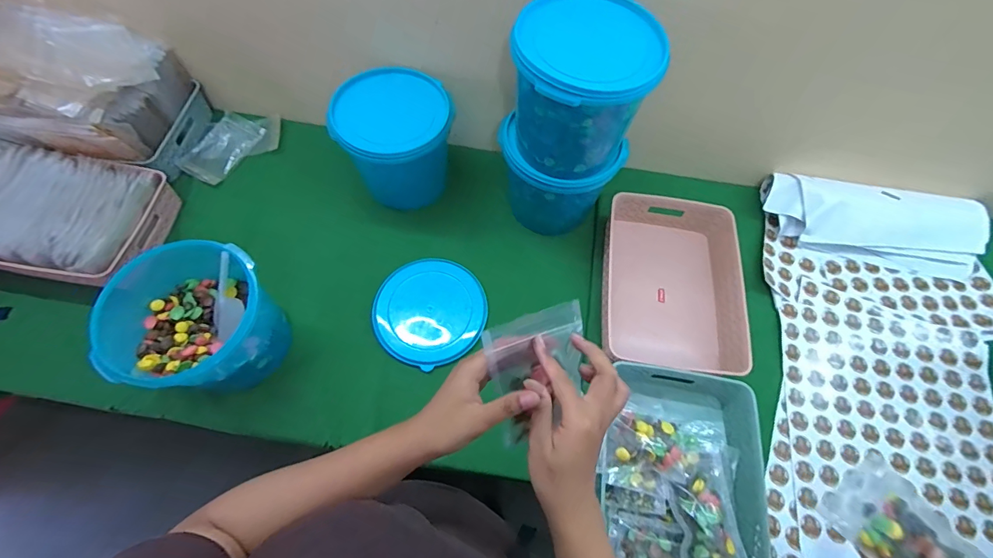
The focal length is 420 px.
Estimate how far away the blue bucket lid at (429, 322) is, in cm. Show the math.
Opposite edges: (371, 313), (488, 313)
Actual span ~ 21.4 cm
Span in the image = 488 - 371 = 117 px
Distance = focal length * actual span / span in the image = 420 * 21.4 / 117 = 76.8 cm
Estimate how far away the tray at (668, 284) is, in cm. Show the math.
Opposite edges: (676, 198), (676, 369)
Actual span ~ 31.1 cm
Span in the image = 369 - 198 = 171 px
Distance = focal length * actual span / span in the image = 420 * 31.1 / 171 = 76.4 cm
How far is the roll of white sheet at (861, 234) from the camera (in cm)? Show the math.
Opposite edges: (761, 207), (987, 242)
Actual span ~ 44.3 cm
Span in the image = sqrt((987 - 761)**2 + (242 - 207)**2) = 229 px
Distance = focal length * actual span / span in the image = 420 * 44.3 / 229 = 81.2 cm
